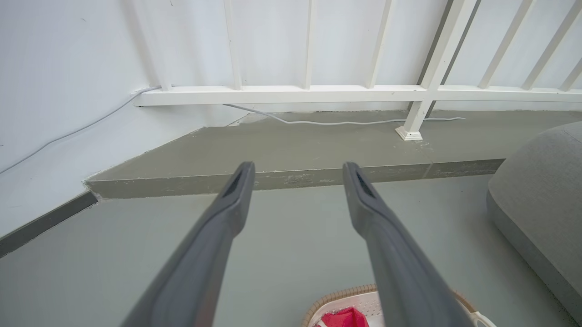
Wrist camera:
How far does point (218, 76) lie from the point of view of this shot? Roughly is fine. Approximately 0.74 m
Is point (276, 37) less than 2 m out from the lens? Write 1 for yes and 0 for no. 1
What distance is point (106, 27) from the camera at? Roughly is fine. Approximately 0.46 m
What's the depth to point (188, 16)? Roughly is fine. Approximately 0.59 m
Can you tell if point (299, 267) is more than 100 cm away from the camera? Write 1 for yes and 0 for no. 0
